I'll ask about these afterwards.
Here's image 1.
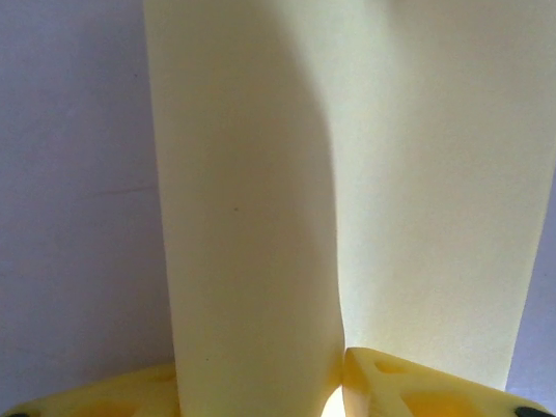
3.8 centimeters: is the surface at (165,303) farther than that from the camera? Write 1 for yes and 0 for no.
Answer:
1
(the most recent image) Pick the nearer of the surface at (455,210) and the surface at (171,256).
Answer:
the surface at (171,256)
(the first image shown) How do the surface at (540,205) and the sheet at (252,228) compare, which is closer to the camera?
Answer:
the sheet at (252,228)
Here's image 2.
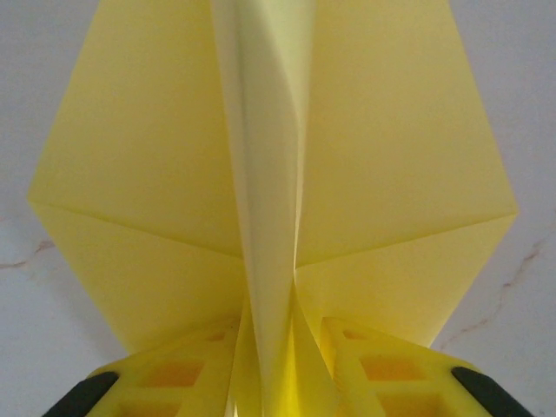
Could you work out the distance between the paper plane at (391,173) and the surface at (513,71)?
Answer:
4.7 centimeters
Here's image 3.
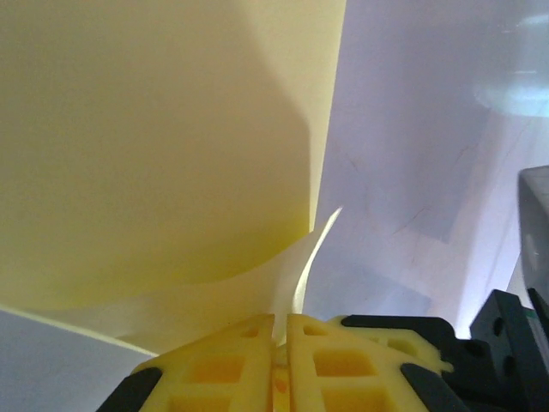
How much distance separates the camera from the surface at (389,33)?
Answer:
12.3 centimeters
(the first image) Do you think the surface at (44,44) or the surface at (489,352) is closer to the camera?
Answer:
the surface at (44,44)
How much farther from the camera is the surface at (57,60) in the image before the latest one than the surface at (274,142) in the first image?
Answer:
3.0 centimeters
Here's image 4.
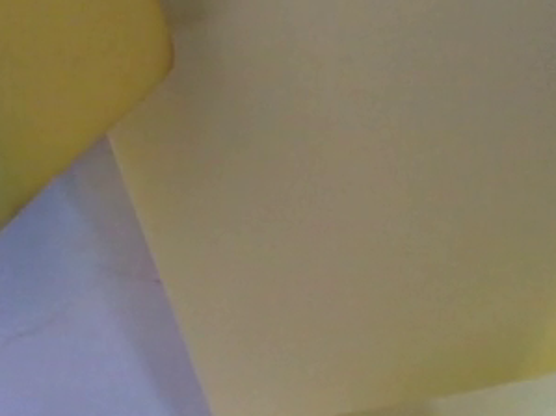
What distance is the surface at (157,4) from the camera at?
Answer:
9.5 centimeters
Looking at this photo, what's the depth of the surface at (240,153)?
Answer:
10.6 centimeters
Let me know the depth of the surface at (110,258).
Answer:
13.2 centimeters
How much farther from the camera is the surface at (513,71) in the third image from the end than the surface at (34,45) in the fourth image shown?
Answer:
2.2 centimeters
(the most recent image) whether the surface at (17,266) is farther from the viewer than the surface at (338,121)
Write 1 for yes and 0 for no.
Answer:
1
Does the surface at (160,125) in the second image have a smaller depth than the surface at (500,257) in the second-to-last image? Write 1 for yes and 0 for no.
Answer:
1
